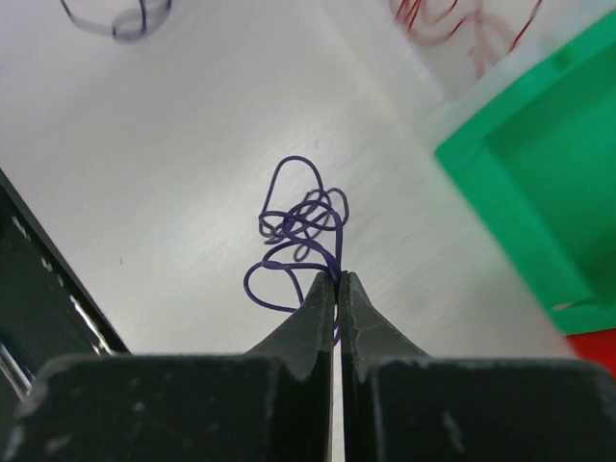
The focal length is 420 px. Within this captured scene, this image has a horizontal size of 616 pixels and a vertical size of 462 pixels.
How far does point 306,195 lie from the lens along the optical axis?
26.3 centimetres

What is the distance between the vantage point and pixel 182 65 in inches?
10.93

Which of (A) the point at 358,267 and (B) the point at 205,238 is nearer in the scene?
(A) the point at 358,267

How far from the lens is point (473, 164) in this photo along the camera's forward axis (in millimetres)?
203

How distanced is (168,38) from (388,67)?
0.151 metres

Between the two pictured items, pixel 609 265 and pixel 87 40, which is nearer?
pixel 609 265

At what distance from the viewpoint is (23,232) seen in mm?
303

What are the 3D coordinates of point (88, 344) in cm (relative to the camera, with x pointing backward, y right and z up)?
(-29.5, -14.9, -7.7)

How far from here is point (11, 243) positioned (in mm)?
304

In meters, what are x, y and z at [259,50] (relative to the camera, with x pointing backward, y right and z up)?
(-0.267, -0.030, 0.114)

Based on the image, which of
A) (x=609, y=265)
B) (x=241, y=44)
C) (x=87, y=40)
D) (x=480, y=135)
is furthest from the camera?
(x=87, y=40)

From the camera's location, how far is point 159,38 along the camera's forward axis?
0.920 ft

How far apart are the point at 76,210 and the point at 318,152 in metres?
0.171

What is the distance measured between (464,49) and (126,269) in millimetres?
257

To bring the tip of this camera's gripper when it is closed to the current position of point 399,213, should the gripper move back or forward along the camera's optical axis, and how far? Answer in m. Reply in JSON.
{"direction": "forward", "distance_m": 0.102}

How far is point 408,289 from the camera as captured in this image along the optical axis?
25.1 centimetres

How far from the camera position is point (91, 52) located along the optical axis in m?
0.291

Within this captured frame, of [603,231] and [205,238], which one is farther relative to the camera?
[205,238]

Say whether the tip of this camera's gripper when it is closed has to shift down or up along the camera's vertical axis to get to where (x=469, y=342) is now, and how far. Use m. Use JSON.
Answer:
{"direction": "down", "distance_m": 0.050}

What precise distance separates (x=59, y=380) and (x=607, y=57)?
288 millimetres

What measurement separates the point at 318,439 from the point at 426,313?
0.661ft

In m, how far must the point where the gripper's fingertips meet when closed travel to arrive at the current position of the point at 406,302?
0.118

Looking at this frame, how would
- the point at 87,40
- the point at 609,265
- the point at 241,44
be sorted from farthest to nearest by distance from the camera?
the point at 87,40, the point at 241,44, the point at 609,265

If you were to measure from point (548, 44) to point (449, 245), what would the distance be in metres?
0.120

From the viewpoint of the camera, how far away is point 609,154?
225mm

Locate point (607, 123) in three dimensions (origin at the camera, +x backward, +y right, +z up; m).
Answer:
(-0.225, 0.173, 0.062)

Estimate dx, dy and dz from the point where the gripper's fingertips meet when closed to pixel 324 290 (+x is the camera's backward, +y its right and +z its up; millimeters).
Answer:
(29, -6, 0)
